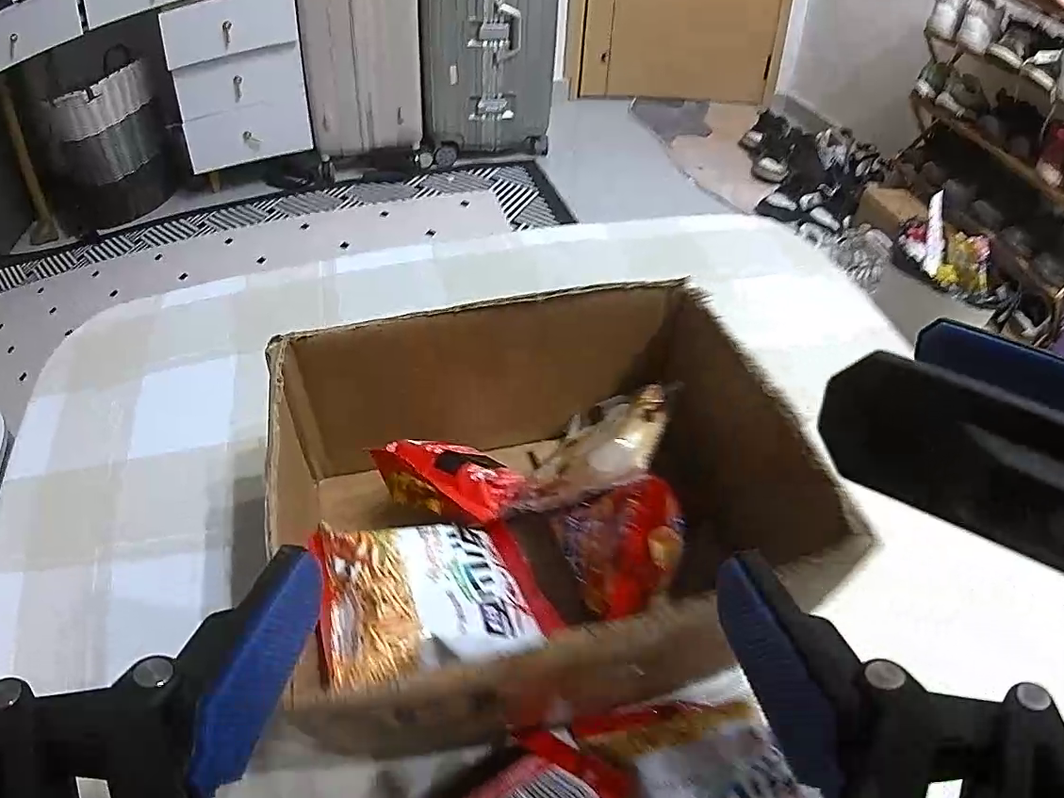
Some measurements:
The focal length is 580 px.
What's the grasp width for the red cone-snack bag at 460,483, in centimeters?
3

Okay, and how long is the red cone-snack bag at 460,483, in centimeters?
7

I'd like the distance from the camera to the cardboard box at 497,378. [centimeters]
28

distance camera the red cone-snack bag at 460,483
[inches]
9

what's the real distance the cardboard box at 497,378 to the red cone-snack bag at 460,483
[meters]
0.06

